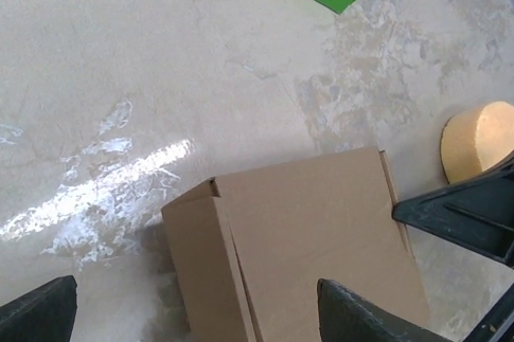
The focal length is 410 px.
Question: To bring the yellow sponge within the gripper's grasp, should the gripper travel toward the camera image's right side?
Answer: yes

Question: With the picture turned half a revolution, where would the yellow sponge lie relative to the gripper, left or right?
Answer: left

